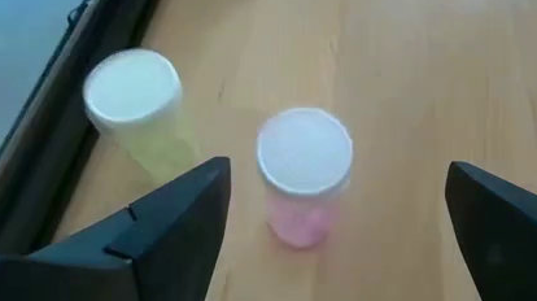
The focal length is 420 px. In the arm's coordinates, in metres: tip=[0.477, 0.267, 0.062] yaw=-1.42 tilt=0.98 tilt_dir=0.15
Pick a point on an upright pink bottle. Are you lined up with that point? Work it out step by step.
Upright pink bottle: pixel (304, 174)
Going straight down, the gripper lands at: (339, 184)
Error right in the picture ≈ -0.010 m
Error up in the picture ≈ 0.002 m
Picture right, in the arm's axes = (cos(yaw), sin(yaw)) = (cos(-1.42), sin(-1.42)) = (0.150, -0.989)
Picture up, in the arm's axes = (-sin(yaw), cos(yaw)) = (0.989, 0.150)
Move = error right * picture right + error up * picture up = -0.010 * (0.150, -0.989) + 0.002 * (0.989, 0.150) = (0.000, 0.010) m
Goal = tip + move = (0.477, 0.267) + (0.000, 0.010) = (0.477, 0.277) m
Distance to move = sqrt(0.000^2 + 0.010^2) = 0.010 m
Lined up (within 0.02 m)? 0.010 < 0.02, so yes
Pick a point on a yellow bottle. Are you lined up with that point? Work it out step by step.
Yellow bottle: pixel (140, 113)
Going straight down, the gripper lands at: (339, 184)
Error right in the picture ≈ -0.057 m
Error up in the picture ≈ 0.022 m
Picture right, in the arm's axes = (cos(yaw), sin(yaw)) = (cos(-1.42), sin(-1.42)) = (0.150, -0.989)
Picture up, in the arm's axes = (-sin(yaw), cos(yaw)) = (0.989, 0.150)
Move = error right * picture right + error up * picture up = -0.057 * (0.150, -0.989) + 0.022 * (0.989, 0.150) = (0.013, 0.060) m
Goal = tip + move = (0.477, 0.267) + (0.013, 0.060) = (0.490, 0.327) m
Distance to move = sqrt(0.013^2 + 0.060^2) = 0.061 m
Lined up (within 0.02 m)? 0.061 >= 0.02, so no
